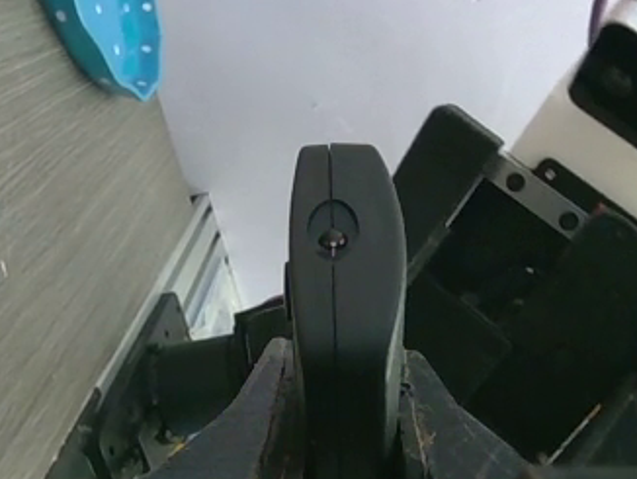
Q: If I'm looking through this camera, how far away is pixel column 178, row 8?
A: 71.8 cm
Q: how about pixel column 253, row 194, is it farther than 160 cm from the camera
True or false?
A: false
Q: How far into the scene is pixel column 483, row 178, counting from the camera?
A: 23.5 cm
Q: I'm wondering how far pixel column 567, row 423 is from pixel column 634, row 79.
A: 10.3 cm
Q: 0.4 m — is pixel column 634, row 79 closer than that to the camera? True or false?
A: true
